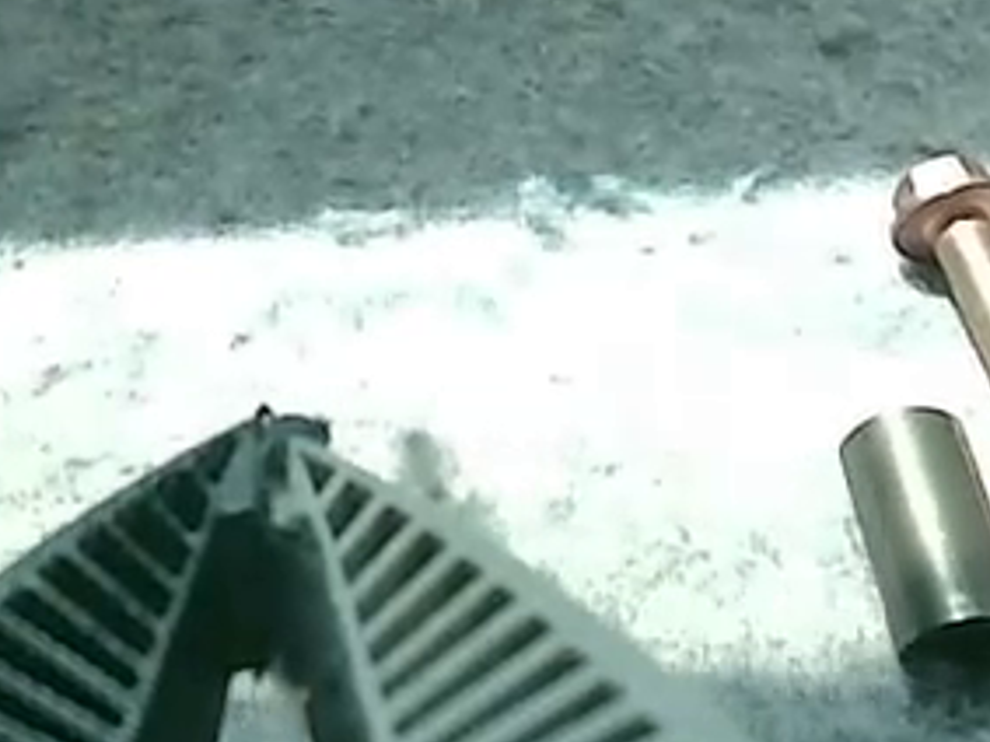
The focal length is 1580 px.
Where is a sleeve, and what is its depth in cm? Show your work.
Pixel: (939, 540)
Edges: (898, 410), (973, 669)
Size in pixels = √((973 − 898)² + (669 − 410)²) = 270 px
Actual size ≈ 3.6 cm
Distance = focal length × actual size ÷ size in pixels = 1580 × 3.6 ÷ 270 = 21.1 cm
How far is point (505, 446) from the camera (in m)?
0.243
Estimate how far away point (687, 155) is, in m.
0.283
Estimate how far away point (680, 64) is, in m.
0.300
